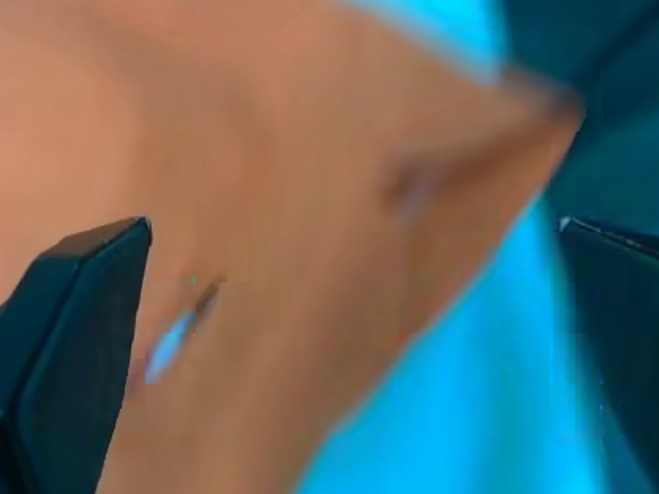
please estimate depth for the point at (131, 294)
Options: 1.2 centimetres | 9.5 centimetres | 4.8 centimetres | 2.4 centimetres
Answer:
9.5 centimetres
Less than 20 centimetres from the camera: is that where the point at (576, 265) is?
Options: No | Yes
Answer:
Yes
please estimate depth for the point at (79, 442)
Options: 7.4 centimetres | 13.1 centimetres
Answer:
7.4 centimetres
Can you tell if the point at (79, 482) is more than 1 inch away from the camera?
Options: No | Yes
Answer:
Yes
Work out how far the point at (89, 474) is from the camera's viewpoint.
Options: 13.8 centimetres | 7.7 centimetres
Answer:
7.7 centimetres
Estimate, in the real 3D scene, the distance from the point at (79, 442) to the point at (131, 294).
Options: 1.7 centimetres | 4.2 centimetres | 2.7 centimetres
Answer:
2.7 centimetres
